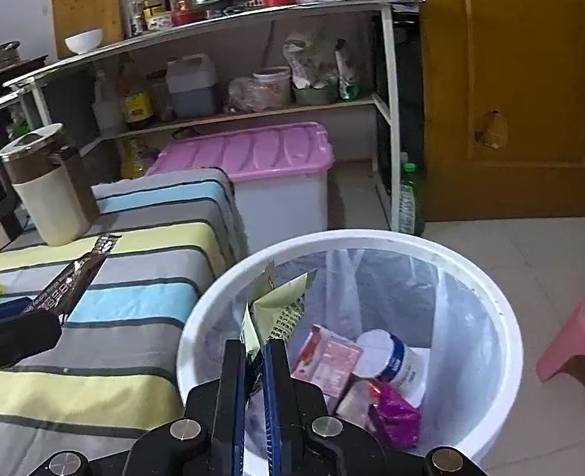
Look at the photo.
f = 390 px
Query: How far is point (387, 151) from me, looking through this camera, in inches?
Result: I'd estimate 51.3 in.
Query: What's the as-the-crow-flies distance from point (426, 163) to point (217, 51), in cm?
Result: I'd say 81.1 cm.
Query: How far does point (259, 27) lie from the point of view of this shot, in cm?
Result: Point (259, 27) sits about 123.5 cm away.
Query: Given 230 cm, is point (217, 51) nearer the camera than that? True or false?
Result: true
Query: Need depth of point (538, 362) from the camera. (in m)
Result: Around 0.744 m.
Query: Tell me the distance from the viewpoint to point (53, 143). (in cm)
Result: Looks like 36.7 cm.
